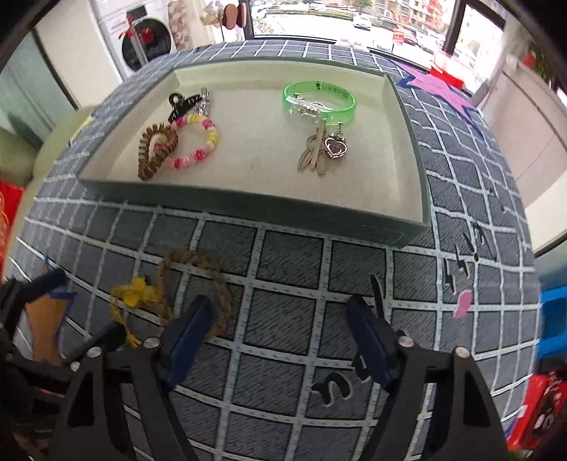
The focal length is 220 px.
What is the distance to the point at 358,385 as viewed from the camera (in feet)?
0.33

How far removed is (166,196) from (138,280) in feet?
0.20

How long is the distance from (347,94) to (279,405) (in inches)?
10.65

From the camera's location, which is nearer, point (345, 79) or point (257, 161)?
point (257, 161)

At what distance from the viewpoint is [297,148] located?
6.44 inches

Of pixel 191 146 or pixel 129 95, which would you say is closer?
pixel 191 146

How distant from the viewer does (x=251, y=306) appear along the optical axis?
4.81 inches

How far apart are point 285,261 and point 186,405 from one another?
0.371 ft

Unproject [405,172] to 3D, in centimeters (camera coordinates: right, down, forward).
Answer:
(9.8, -5.4, 13.9)

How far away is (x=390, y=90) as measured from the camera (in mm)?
168

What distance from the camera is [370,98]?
19.6 centimetres

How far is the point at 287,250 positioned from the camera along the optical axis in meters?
0.13

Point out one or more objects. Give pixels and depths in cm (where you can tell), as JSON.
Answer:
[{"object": "tray", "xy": [244, 209], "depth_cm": 12.9}, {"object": "braided bracelet", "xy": [198, 284]}]

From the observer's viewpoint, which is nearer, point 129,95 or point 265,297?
point 265,297

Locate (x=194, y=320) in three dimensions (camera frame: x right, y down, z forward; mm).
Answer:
(-36, 34, 85)

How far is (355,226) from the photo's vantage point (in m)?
0.12

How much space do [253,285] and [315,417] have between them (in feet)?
0.29

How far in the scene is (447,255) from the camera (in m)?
0.13
